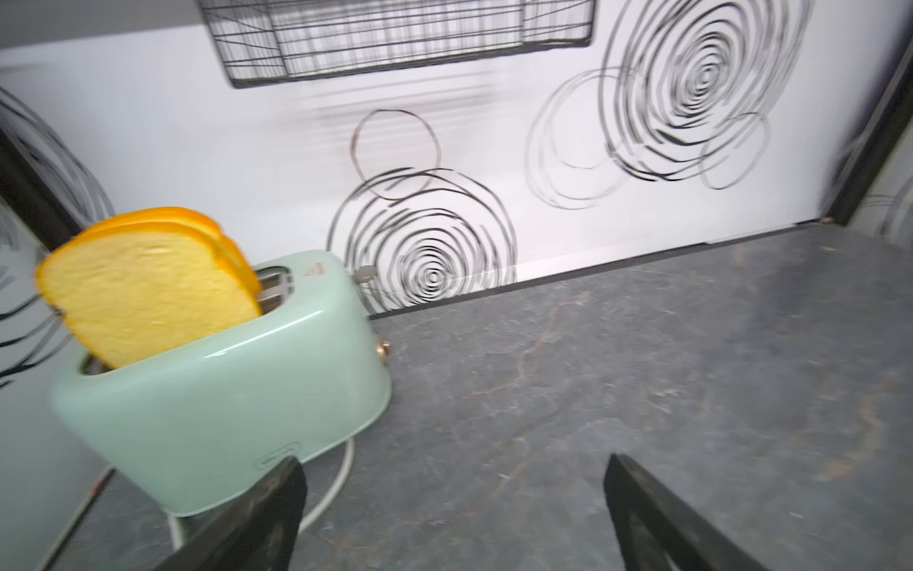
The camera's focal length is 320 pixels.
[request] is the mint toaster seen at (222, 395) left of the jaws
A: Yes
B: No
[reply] A: Yes
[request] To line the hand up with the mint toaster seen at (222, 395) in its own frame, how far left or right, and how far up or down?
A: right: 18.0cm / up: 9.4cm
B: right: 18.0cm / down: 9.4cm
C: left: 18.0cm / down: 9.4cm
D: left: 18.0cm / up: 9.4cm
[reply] C: left: 18.0cm / down: 9.4cm
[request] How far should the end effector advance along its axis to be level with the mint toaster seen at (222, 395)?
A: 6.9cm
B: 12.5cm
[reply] B: 12.5cm
